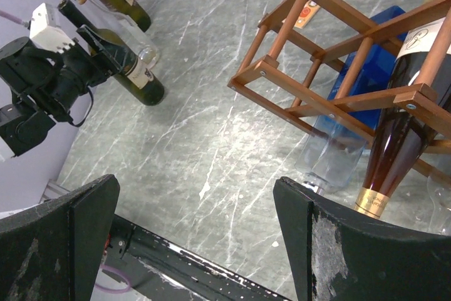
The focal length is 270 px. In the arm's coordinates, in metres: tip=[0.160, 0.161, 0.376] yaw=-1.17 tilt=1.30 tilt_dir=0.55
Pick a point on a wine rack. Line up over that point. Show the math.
Wine rack: at (414, 97)
Where the gripper would land: (305, 235)
Gap right in the image ≈ 0.138 m
Gap up in the image ≈ 0.090 m
Image right, in the arm's axes = (cos(yaw), sin(yaw)) = (cos(-1.17), sin(-1.17)) = (0.390, -0.921)
Image up, in the arm's axes = (-sin(yaw), cos(yaw)) = (0.921, 0.390)
Move = gap right × image right + gap up × image up = 0.138 × (0.390, -0.921) + 0.090 × (0.921, 0.390) = (0.137, -0.092) m
New position = tip + move = (0.160, 0.161) + (0.137, -0.092) = (0.297, 0.069) m
Length of the move = √(0.137² + (-0.092)²) = 0.165 m
Lined up already (within 0.02 m)? 0.165 ≥ 0.02, so no
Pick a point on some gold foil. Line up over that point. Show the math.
Gold foil: at (371, 200)
Where the gripper would land: (305, 235)
Gap right in the image ≈ 0.096 m
Gap up in the image ≈ 0.024 m
Image right, in the arm's axes = (cos(yaw), sin(yaw)) = (cos(-1.17), sin(-1.17)) = (0.390, -0.921)
Image up, in the arm's axes = (-sin(yaw), cos(yaw)) = (0.921, 0.390)
Move = gap right × image right + gap up × image up = 0.096 × (0.390, -0.921) + 0.024 × (0.921, 0.390) = (0.060, -0.079) m
New position = tip + move = (0.160, 0.161) + (0.060, -0.079) = (0.220, 0.082) m
Length of the move = √(0.060² + (-0.079)²) = 0.099 m
Lined up already (within 0.02 m)? 0.099 ≥ 0.02, so no
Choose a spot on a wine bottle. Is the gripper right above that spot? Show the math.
Wine bottle: at (404, 136)
Where the gripper would land: (305, 235)
Gap right in the image ≈ 0.141 m
Gap up in the image ≈ 0.089 m
Image right, in the arm's axes = (cos(yaw), sin(yaw)) = (cos(-1.17), sin(-1.17)) = (0.390, -0.921)
Image up, in the arm's axes = (-sin(yaw), cos(yaw)) = (0.921, 0.390)
Move = gap right × image right + gap up × image up = 0.141 × (0.390, -0.921) + 0.089 × (0.921, 0.390) = (0.137, -0.095) m
New position = tip + move = (0.160, 0.161) + (0.137, -0.095) = (0.297, 0.066) m
Length of the move = √(0.137² + (-0.095)²) = 0.167 m
Lined up (within 0.02 m)? 0.167 ≥ 0.02, so no
